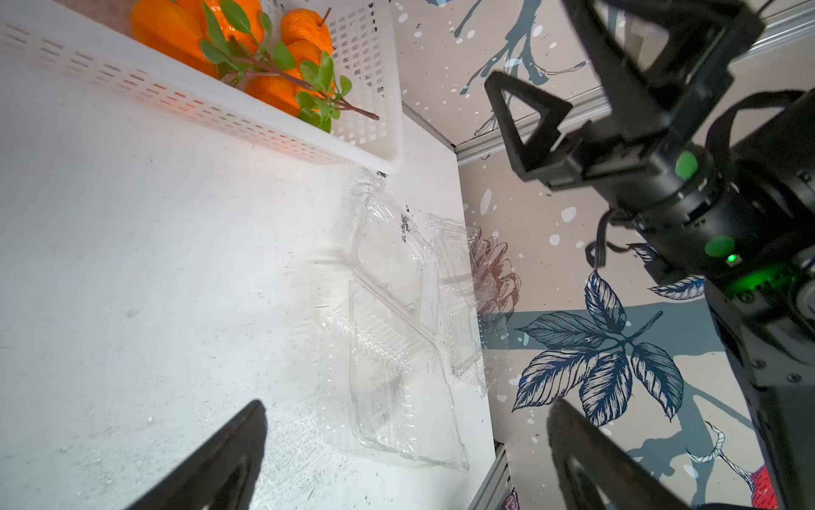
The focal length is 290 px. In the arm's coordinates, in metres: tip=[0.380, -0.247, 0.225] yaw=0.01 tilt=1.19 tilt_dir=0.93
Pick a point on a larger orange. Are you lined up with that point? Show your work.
Larger orange: pixel (165, 27)
Going straight down, the gripper lands at: (162, 387)
Offset right in the picture ≈ -0.071 m
Offset up in the picture ≈ 0.204 m
Picture right, in the arm's axes = (cos(yaw), sin(yaw)) = (cos(0.01), sin(0.01)) = (1.000, 0.010)
Picture up, in the arm's axes = (-sin(yaw), cos(yaw)) = (-0.010, 1.000)
Move = offset right · picture right + offset up · picture up = -0.071 · (1.000, 0.010) + 0.204 · (-0.010, 1.000) = (-0.073, 0.203) m
Target = tip + move = (0.380, -0.247) + (-0.073, 0.203) = (0.307, -0.044) m
Distance to move = √((-0.073)² + 0.203²) = 0.216 m
Lined up (within 0.02 m)? 0.216 ≥ 0.02, so no
